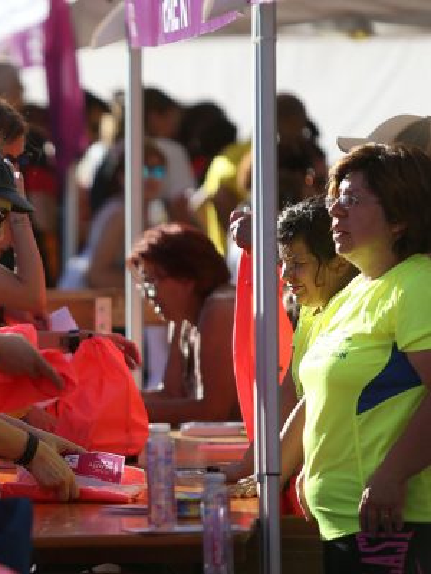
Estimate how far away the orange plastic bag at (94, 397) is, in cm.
980.5
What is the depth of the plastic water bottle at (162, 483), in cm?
751.6
